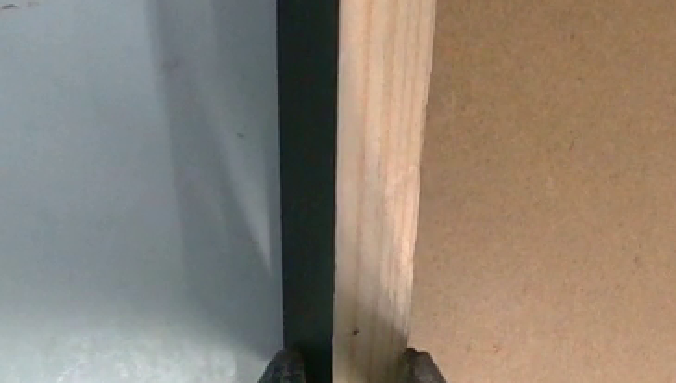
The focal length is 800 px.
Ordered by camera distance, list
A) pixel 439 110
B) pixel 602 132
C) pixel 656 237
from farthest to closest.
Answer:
pixel 656 237 > pixel 602 132 > pixel 439 110

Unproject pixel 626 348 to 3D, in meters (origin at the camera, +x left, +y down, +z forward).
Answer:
(-0.074, 0.040, 0.199)

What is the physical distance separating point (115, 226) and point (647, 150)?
110 millimetres

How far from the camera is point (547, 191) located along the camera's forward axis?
15.9cm

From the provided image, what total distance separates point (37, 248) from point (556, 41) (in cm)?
9.5

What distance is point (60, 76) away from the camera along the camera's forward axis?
0.367ft

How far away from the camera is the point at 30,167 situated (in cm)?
11.5

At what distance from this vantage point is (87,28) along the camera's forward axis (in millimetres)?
111

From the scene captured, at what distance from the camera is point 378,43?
11.6 cm

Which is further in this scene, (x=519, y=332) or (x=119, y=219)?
(x=519, y=332)

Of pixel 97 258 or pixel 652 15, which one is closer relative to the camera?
pixel 97 258

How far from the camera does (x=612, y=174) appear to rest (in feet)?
0.55

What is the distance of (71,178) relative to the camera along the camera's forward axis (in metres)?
0.12

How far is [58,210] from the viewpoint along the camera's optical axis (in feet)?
0.39

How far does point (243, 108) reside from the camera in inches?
5.00

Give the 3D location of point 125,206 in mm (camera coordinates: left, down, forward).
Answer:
(33, 3, 125)

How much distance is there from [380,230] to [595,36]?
57 mm

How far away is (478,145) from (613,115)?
0.03 m

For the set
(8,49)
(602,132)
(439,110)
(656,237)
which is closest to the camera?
(8,49)

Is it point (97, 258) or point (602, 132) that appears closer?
point (97, 258)

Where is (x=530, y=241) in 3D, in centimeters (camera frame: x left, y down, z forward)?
(-4.0, 1.0, 16.3)

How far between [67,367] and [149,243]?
0.03 metres

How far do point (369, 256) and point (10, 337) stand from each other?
0.190 ft
